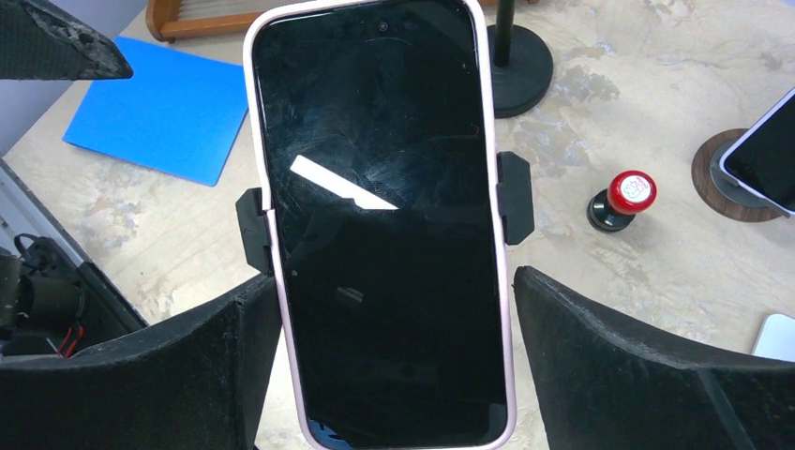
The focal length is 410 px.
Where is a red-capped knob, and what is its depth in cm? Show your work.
Position in the image: (633, 187)
Edge pixels: (631, 171), (631, 214)
Apparent span = 214 - 171 = 43 px
Actual span ≈ 3.5 cm
Distance from the camera = focal length * actual span / apparent span = 410 * 3.5 / 43 = 33.4 cm
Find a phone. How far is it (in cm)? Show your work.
Position in the image: (368, 77)
Edge pixels: (271, 236), (499, 216)
Apparent span = sqrt((499 - 271)^2 + (236 - 216)^2) = 229 px
Actual span ≈ 7.2 cm
Distance from the camera = focal length * actual span / apparent span = 410 * 7.2 / 229 = 12.9 cm
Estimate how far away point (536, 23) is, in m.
0.465
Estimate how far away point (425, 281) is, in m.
0.128
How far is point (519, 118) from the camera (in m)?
0.440
